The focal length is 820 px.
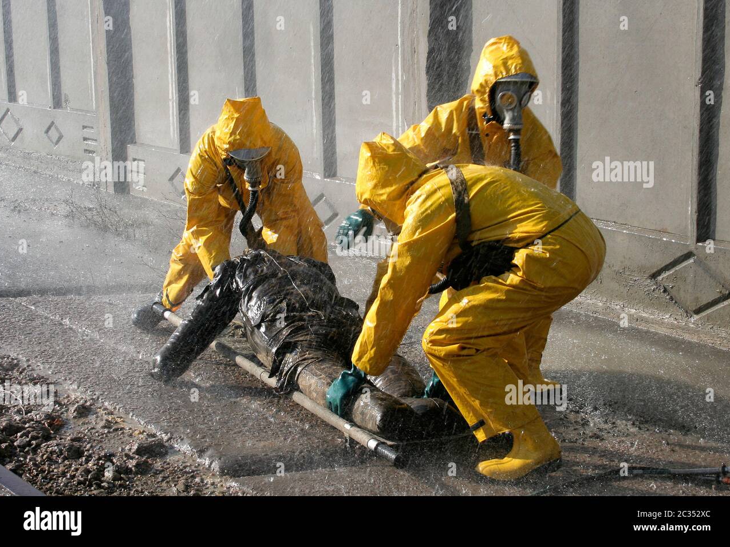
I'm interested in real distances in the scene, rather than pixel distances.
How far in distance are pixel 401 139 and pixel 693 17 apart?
2.19 meters

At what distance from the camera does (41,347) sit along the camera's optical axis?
4.94 m

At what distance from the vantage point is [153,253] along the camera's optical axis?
764cm

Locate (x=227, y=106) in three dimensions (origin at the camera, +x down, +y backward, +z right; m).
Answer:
(-0.98, -4.85, -0.81)

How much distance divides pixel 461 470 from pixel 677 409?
1328mm

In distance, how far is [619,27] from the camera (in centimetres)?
560

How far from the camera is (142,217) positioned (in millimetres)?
9475

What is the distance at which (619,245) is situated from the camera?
5.81 meters

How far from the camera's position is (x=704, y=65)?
5108 mm

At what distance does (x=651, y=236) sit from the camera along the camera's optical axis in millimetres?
5620

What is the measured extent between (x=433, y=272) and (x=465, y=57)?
408 cm

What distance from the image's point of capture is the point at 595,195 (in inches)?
237

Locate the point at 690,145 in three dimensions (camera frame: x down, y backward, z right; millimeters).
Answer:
(-826, -5311, 2099)

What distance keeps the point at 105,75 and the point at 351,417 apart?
8890 mm

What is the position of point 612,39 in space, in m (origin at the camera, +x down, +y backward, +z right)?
(-1.61, -5.65, 1.70)

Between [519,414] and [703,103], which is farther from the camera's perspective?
[703,103]

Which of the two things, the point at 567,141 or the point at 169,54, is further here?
the point at 169,54

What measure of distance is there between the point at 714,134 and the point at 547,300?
2.63 m

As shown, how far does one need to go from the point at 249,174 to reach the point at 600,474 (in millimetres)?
2589

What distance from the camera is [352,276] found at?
6.91 meters

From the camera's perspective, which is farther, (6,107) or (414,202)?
(6,107)
